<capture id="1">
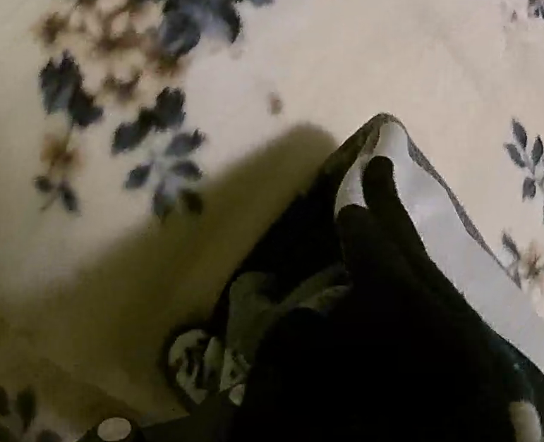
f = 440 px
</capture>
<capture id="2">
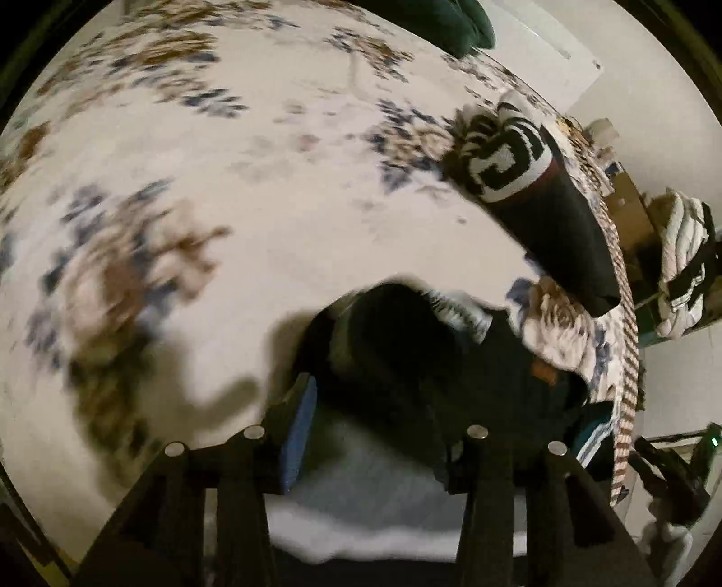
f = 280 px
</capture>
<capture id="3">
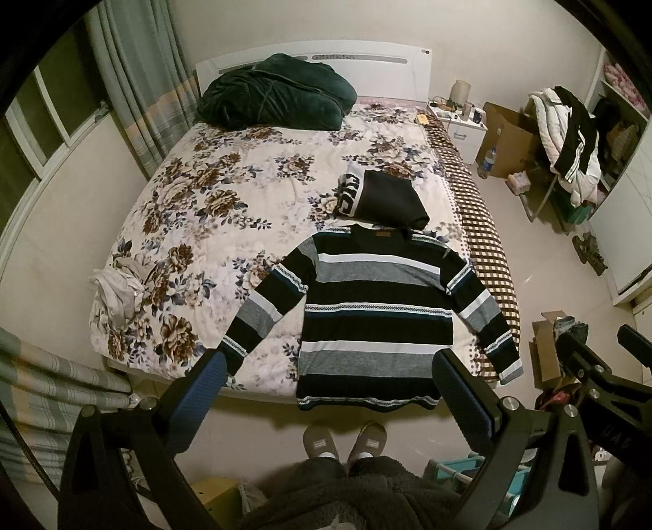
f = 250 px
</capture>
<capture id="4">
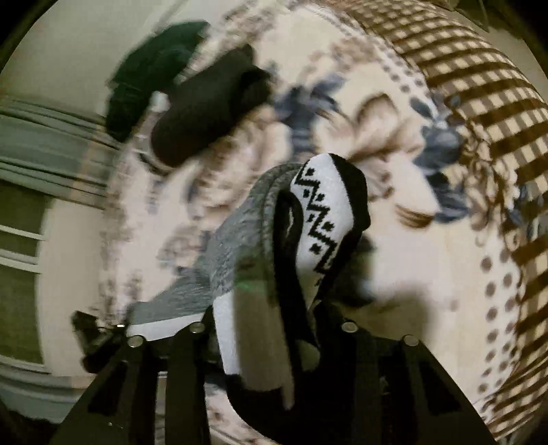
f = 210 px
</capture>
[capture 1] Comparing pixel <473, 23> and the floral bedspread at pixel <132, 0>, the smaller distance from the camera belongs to the floral bedspread at pixel <132, 0>.
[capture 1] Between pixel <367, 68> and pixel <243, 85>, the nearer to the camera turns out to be pixel <243, 85>.
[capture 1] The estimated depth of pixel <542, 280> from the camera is 24.8 centimetres.
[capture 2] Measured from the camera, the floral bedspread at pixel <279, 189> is 22.4 centimetres away.
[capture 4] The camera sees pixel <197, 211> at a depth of 33.3 centimetres.
